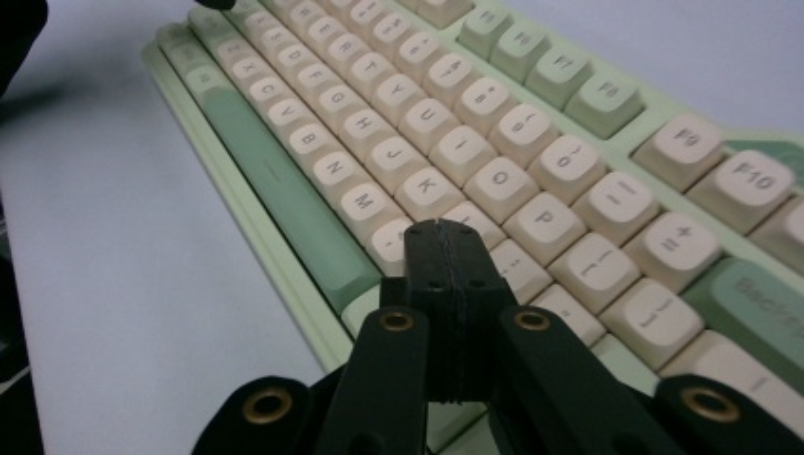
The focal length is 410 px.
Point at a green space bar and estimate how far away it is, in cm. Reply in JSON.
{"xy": [342, 270], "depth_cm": 12.6}
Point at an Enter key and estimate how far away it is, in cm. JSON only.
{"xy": [749, 306], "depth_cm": 9.7}
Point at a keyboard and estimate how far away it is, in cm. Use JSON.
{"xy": [378, 116], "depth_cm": 15.4}
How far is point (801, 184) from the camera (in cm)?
11.4
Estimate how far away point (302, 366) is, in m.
0.14
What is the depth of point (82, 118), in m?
0.23
